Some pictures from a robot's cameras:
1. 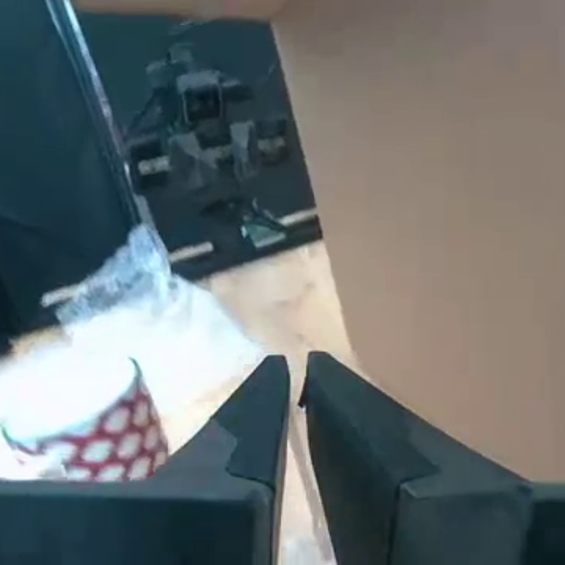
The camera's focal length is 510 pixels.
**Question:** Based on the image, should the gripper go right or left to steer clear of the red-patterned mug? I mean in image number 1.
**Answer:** Right.

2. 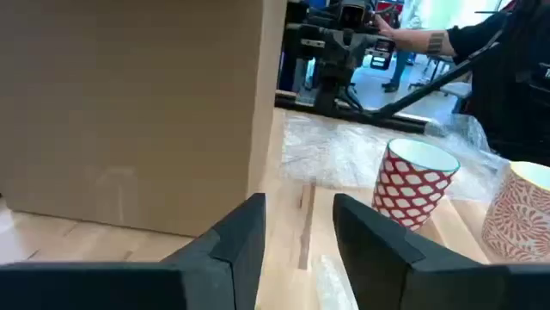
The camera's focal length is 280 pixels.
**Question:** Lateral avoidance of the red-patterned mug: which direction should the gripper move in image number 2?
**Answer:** Left.

